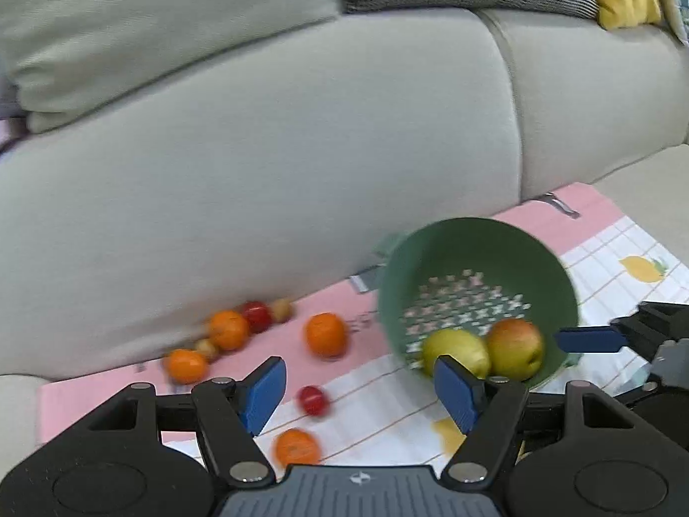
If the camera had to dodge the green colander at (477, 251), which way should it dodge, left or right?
left
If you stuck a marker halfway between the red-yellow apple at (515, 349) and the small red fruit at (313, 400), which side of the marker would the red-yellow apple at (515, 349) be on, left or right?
right
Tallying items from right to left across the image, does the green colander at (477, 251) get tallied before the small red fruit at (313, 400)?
yes
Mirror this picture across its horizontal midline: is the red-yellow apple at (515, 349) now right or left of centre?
right
